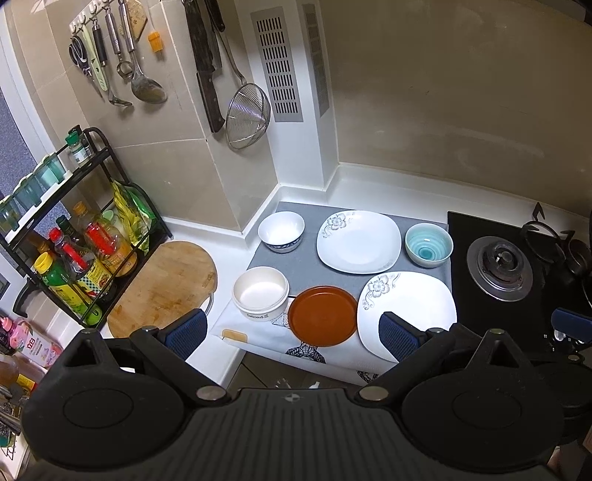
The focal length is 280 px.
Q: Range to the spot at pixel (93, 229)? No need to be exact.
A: 57 cm
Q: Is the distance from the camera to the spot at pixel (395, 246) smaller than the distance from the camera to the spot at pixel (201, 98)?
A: No
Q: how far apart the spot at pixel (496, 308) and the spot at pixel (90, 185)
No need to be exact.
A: 115 cm
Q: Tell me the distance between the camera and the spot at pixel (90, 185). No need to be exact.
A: 68 cm
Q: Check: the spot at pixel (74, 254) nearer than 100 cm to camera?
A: Yes
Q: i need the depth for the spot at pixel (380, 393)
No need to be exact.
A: 6 cm
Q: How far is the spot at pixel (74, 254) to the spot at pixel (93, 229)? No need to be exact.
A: 8 cm
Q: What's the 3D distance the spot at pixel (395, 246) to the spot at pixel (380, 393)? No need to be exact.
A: 60 cm
